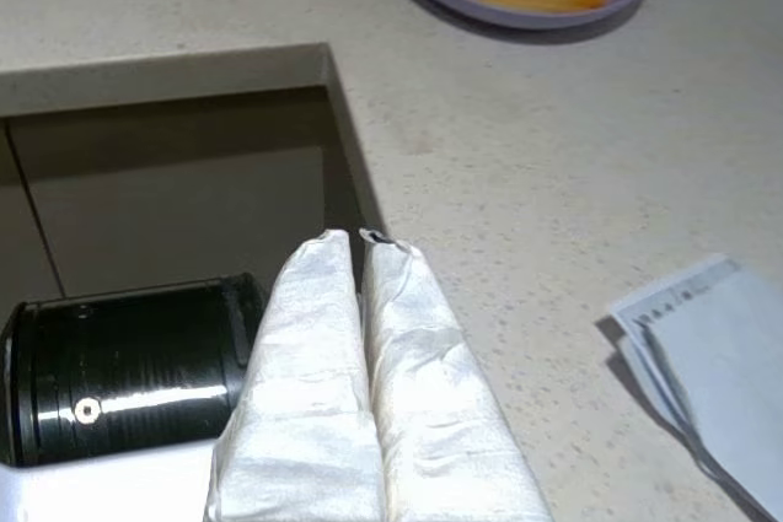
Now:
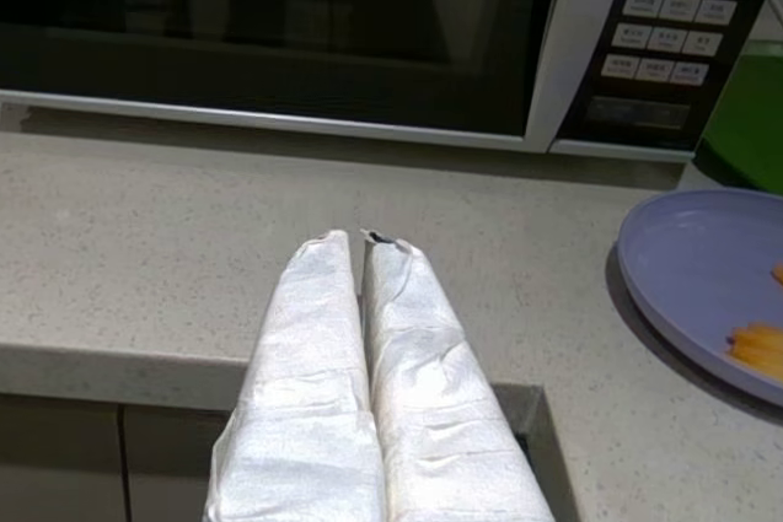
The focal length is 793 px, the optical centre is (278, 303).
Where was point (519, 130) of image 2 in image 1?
out of view
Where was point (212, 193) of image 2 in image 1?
out of view
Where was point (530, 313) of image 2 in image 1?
out of view
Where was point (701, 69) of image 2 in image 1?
out of view
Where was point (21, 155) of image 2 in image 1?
out of view
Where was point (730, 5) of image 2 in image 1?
out of view
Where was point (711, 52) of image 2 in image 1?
out of view
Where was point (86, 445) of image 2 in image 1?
out of view
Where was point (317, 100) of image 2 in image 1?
out of view
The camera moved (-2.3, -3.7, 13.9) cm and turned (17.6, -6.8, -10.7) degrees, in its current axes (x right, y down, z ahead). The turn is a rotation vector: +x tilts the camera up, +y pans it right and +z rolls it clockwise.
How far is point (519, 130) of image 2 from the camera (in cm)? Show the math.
Same point in image 1: out of view, so can't triangulate
Depth by eye ≈ 53.7 cm
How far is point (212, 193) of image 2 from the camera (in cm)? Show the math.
Same point in image 1: out of view, so can't triangulate
Depth by eye ≈ 51.9 cm
